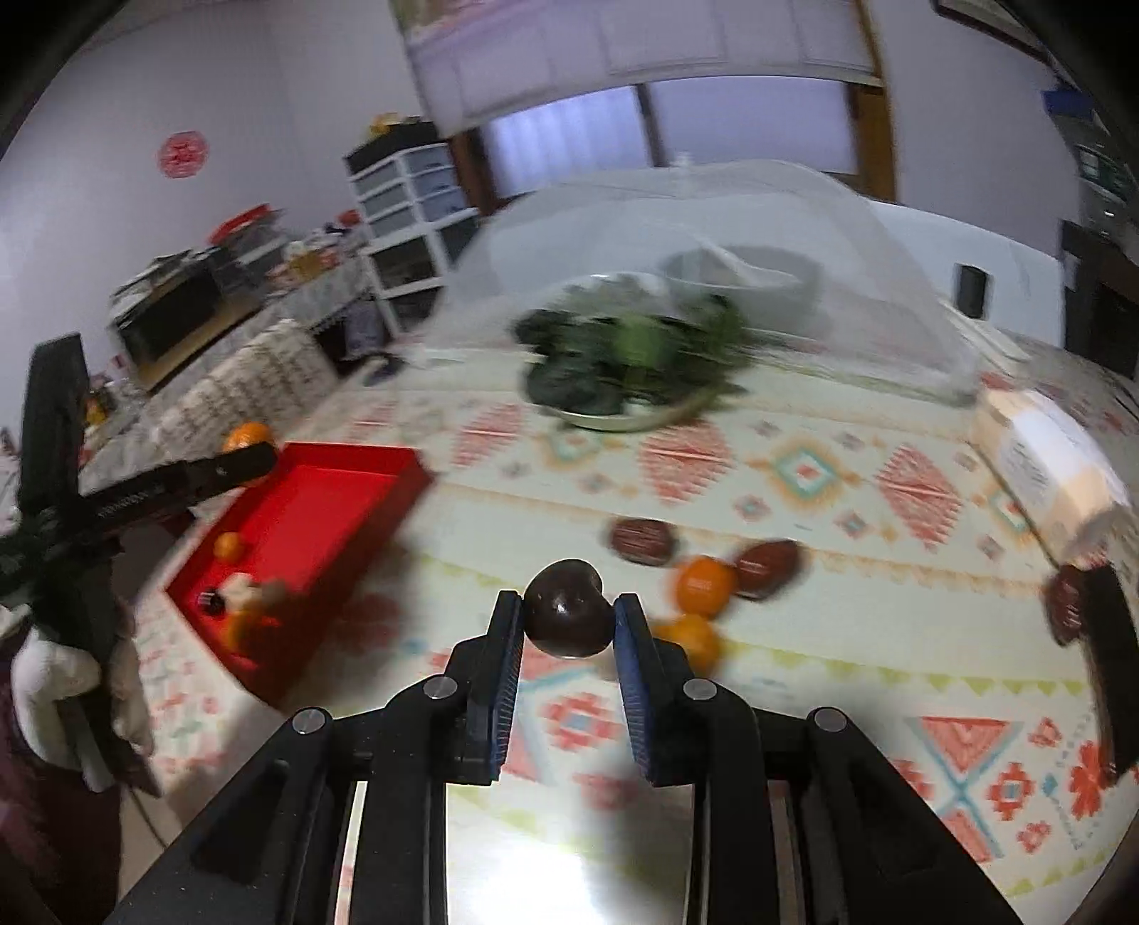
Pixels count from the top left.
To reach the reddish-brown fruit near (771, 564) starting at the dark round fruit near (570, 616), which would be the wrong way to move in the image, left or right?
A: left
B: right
A
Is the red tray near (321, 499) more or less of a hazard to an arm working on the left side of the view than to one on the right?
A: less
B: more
B
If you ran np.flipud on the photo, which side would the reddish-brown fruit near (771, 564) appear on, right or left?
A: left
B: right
B
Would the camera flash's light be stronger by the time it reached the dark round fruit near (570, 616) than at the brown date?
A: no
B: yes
B
